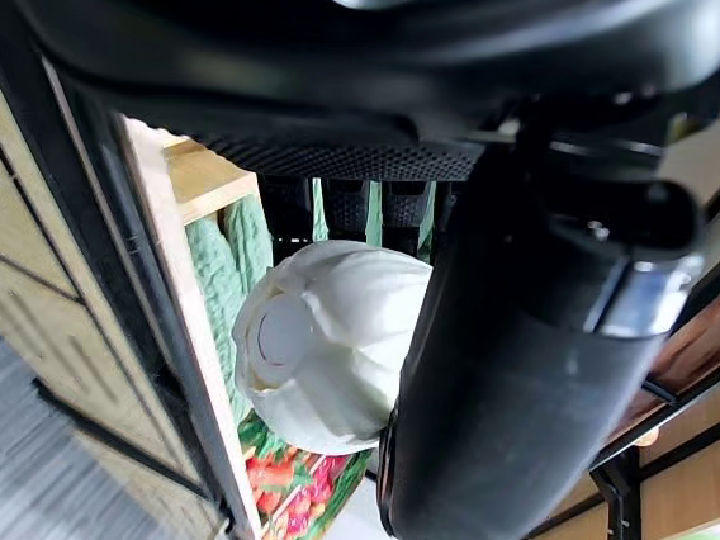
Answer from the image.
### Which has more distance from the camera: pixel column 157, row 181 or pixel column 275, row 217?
pixel column 157, row 181

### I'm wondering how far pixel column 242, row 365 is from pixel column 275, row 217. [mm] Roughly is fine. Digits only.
51

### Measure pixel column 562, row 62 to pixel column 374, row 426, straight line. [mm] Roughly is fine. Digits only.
77

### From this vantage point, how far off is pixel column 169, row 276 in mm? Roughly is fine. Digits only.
276

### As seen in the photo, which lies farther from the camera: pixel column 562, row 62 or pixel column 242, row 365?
pixel column 242, row 365

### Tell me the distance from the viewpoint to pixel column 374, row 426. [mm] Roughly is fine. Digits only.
88

